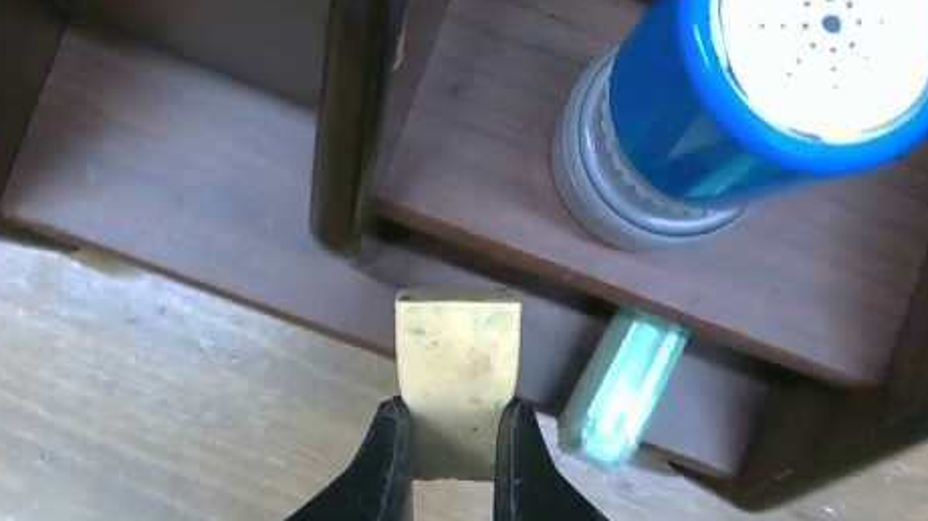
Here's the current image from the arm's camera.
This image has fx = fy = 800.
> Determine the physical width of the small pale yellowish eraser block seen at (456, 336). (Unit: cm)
My estimate is 2.0 cm.
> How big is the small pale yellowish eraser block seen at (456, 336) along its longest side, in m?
Estimated 0.033 m.
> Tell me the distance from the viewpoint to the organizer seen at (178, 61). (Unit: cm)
Depth: 16.5 cm.
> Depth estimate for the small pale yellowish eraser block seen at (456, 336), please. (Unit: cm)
The small pale yellowish eraser block seen at (456, 336) sits about 13.6 cm away.
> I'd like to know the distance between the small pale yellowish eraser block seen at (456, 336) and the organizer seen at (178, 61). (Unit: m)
0.087 m
